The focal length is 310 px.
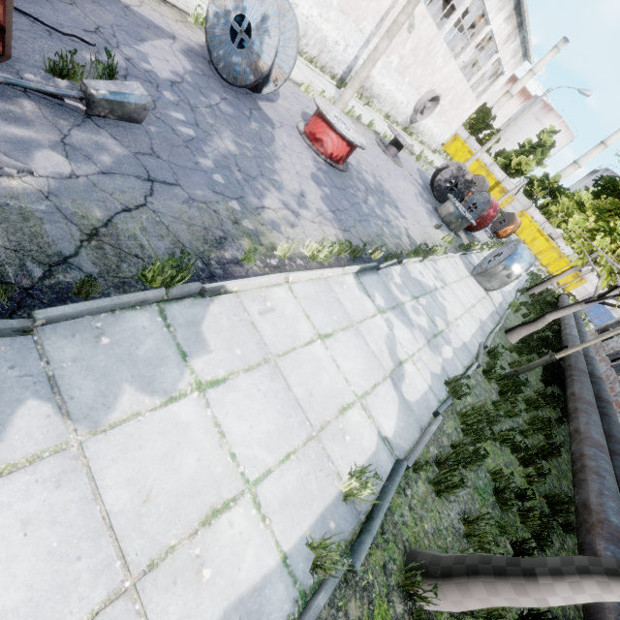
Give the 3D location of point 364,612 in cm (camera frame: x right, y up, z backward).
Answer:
(49, -274, -280)

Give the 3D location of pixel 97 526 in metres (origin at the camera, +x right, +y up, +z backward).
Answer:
(-1.40, -1.43, -2.05)

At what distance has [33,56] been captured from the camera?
13.1 feet

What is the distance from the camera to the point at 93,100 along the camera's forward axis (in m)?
3.94

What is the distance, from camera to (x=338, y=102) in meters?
13.6

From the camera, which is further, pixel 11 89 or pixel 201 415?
pixel 11 89

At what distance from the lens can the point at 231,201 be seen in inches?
198

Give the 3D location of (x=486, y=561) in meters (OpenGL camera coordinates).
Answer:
(1.61, -2.29, -2.83)

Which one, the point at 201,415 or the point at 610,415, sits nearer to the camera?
the point at 201,415

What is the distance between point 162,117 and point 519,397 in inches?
408

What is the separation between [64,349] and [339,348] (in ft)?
10.8

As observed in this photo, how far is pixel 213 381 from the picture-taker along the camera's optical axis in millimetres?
3123

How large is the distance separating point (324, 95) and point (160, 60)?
371 inches

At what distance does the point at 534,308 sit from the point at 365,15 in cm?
1797

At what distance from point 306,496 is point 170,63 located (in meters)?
8.17

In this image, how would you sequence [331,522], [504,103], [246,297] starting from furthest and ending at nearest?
[504,103], [246,297], [331,522]

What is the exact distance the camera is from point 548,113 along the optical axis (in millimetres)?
64312

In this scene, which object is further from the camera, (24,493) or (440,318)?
(440,318)

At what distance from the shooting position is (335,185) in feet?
28.0

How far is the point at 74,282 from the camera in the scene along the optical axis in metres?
2.81

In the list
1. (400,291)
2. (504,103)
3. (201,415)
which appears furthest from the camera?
(504,103)

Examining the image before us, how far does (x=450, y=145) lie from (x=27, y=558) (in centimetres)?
5327

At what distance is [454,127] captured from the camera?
30.6 metres
